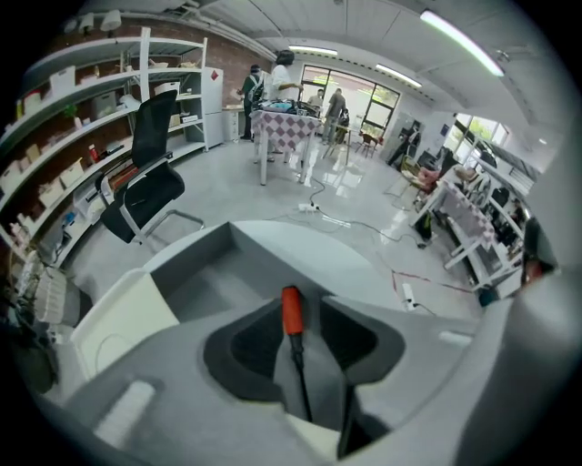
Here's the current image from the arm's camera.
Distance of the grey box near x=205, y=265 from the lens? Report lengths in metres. About 0.18 metres.
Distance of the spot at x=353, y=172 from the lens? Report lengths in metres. About 2.44 metres.
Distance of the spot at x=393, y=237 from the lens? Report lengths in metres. About 1.38 metres.
